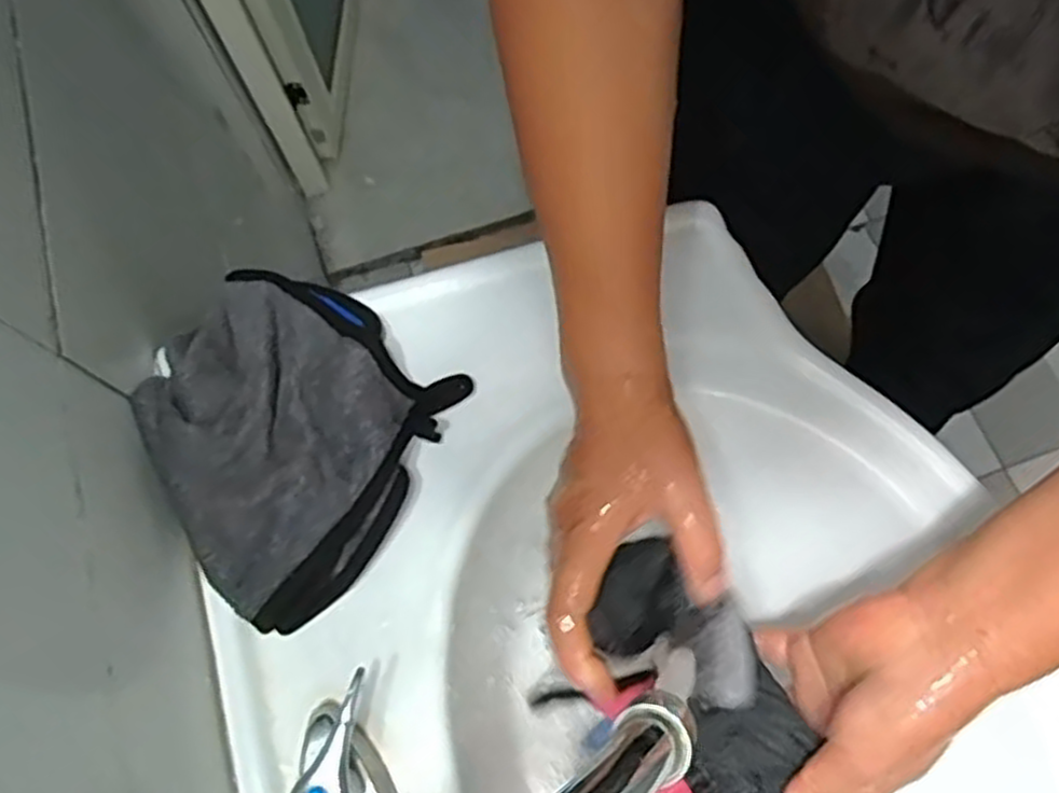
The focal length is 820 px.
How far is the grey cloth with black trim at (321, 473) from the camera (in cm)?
44.2
